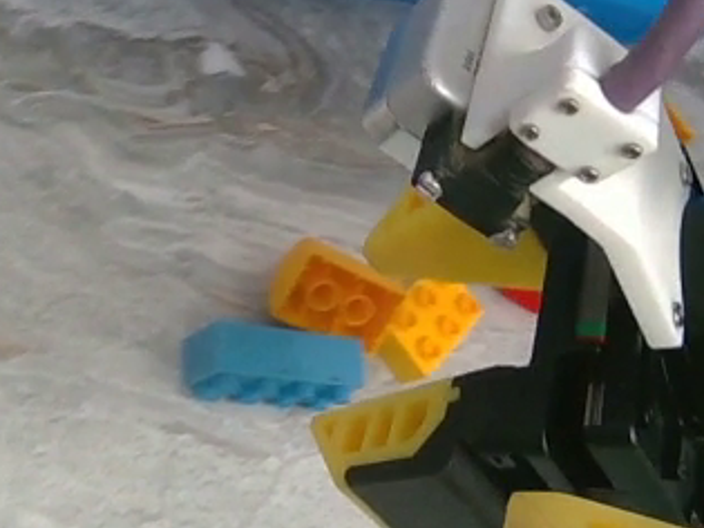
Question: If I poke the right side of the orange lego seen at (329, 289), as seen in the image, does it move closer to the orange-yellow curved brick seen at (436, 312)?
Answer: No

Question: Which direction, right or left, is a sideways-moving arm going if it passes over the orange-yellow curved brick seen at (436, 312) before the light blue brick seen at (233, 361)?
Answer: Left

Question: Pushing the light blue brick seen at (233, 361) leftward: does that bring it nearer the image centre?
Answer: No

